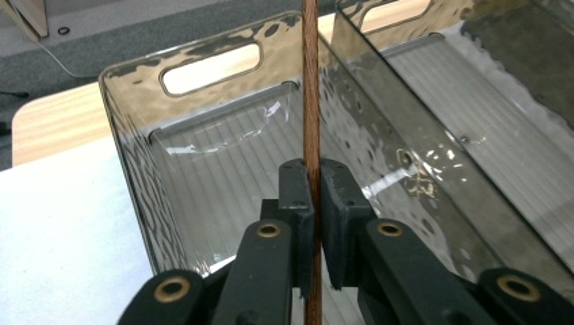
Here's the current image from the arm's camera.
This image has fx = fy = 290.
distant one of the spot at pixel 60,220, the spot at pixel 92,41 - The spot at pixel 92,41.
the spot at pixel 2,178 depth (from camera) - 24 cm.
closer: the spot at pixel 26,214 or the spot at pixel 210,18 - The spot at pixel 26,214.
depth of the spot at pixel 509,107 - 28 cm.
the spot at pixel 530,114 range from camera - 28 cm.
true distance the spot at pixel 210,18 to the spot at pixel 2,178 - 134 cm.
